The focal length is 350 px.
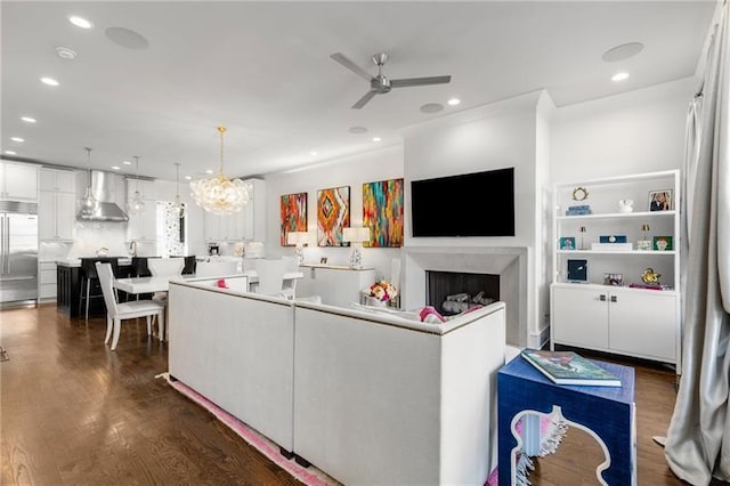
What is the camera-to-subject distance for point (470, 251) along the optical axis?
4.14 metres

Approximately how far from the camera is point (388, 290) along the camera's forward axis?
3.73m

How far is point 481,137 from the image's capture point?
406cm

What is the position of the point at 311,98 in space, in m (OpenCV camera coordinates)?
(-0.57, -1.54, 3.68)

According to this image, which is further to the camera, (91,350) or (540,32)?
(91,350)

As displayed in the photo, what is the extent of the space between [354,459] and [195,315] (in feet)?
5.38

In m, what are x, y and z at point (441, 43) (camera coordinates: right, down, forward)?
(0.60, -1.55, 2.68)

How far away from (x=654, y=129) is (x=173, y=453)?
4.95 meters

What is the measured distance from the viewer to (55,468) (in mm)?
1823

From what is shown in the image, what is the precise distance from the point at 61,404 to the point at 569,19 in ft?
15.0

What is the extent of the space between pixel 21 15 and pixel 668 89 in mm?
5437

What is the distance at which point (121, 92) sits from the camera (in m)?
3.51

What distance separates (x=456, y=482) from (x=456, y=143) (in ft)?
12.2

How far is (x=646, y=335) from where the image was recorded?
3199 mm

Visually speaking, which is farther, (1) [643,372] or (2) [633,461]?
(1) [643,372]

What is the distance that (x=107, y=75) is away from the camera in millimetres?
3141

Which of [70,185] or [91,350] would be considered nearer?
[91,350]

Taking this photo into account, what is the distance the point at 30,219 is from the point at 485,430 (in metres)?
8.43

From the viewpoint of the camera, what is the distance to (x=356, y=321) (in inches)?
59.7

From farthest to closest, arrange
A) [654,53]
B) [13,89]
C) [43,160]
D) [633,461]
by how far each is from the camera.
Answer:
[43,160] > [13,89] > [654,53] > [633,461]

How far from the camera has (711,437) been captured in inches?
68.2

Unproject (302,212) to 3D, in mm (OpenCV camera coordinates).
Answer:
(-1290, -627, 7160)

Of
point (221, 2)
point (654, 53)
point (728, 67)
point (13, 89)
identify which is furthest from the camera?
point (13, 89)
